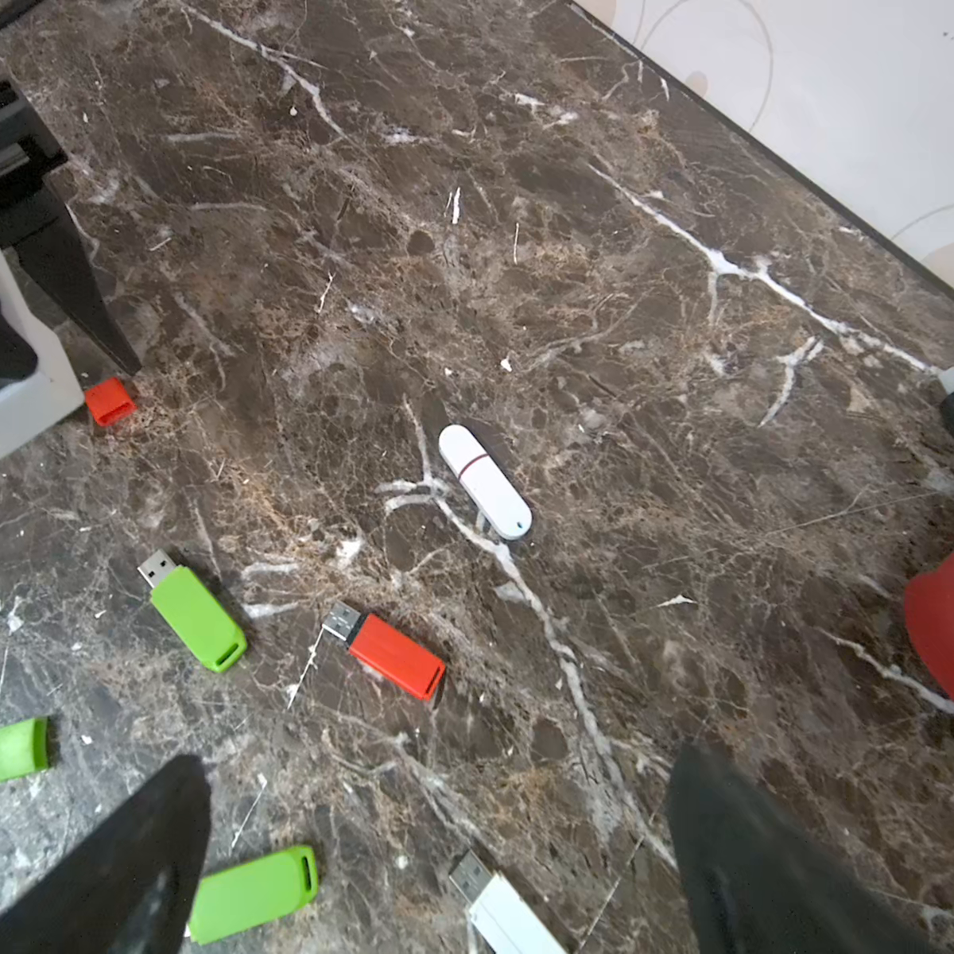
Depth-wise, along the approach, the small white usb drive at (501, 916) lies in front of the fingers by 4.4 centimetres.
The lateral move that lines the hand up with the small white usb drive at (501, 916) is 2.0 centimetres to the right.
Pointing the TCP at the small white usb drive at (501, 916) means moving it in the image down.
